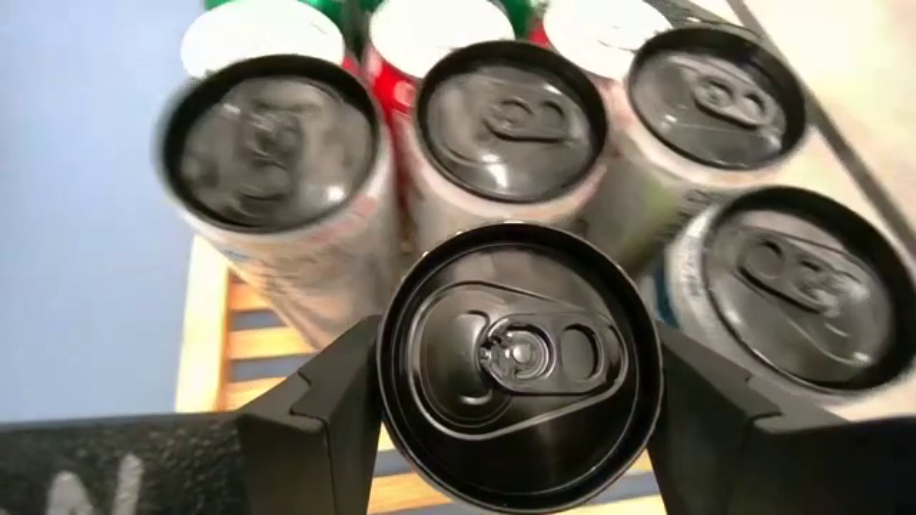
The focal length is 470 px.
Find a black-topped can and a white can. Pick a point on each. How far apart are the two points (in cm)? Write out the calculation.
Black-topped can: at (507, 135), depth ≈ 12.3 cm
White can: at (249, 29), depth ≈ 17.3 cm
Gap across the image ≈ 10.7 cm
Depth gap = 17.3 − 12.3 = 5.0 cm
Straight-line distance = √(gap across the image² + depth gap²) = √(10.7² + 5.0²) = 11.8 cm
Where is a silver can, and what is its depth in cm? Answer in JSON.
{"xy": [707, 100], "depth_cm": 13.3}
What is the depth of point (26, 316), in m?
0.238
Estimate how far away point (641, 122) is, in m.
0.129
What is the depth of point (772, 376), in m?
0.104
